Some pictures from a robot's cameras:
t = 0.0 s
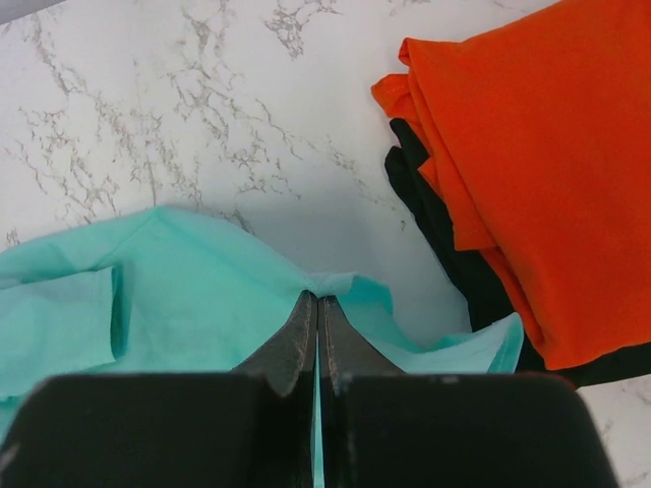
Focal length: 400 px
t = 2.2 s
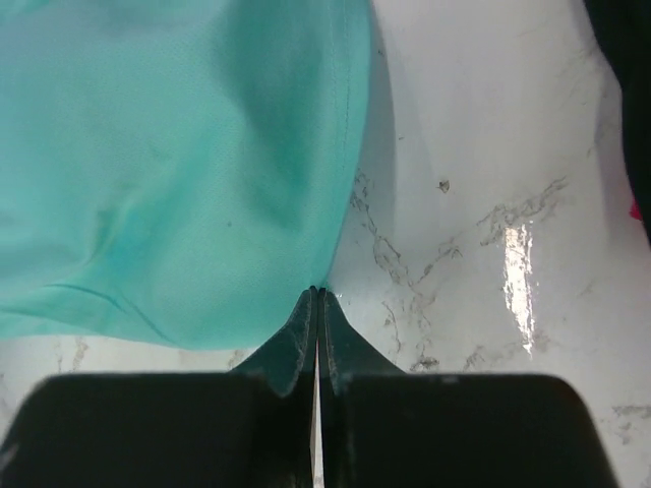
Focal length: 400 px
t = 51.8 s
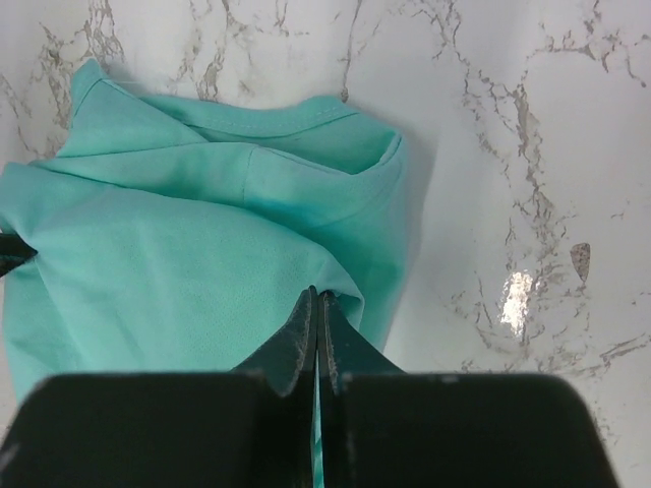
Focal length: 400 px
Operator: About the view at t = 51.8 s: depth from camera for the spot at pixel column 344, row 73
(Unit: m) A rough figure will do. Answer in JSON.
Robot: {"estimate_m": 0.18}
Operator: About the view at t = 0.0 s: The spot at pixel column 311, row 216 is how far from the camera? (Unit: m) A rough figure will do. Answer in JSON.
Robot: {"estimate_m": 0.32}
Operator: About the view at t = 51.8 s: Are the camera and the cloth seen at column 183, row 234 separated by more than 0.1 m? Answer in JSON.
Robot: {"estimate": true}
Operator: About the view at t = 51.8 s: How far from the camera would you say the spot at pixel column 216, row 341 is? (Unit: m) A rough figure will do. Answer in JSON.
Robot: {"estimate_m": 0.18}
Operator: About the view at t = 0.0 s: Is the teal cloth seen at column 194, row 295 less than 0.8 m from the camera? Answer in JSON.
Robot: {"estimate": true}
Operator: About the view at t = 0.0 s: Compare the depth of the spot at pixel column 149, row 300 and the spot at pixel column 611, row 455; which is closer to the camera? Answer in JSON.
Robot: {"estimate": "spot at pixel column 611, row 455"}
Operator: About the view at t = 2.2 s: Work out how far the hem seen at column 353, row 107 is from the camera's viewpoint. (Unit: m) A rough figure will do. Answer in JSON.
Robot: {"estimate_m": 0.18}
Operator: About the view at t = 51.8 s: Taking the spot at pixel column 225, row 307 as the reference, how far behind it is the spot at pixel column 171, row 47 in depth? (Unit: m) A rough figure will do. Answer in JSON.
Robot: {"estimate_m": 0.03}
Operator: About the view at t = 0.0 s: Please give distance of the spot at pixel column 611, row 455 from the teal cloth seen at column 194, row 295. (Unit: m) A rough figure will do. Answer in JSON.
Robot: {"estimate_m": 0.32}
